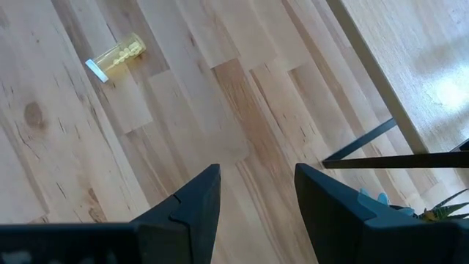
**Question:** Seen by the camera, which item is not farther left, the amber bottle at (117,56) or the black shelf leg at (360,139)?
**Answer:** The black shelf leg

**Question:** Suppose the amber bottle at (117,56) is pushed on its left side, camera view. Does it slide toward the black shelf leg at (360,139)?
**Answer:** Yes

**Question:** If this photo were turned upside down, which would then appear lower in it: the amber bottle at (117,56) or the black shelf leg at (360,139)?
**Answer:** The amber bottle

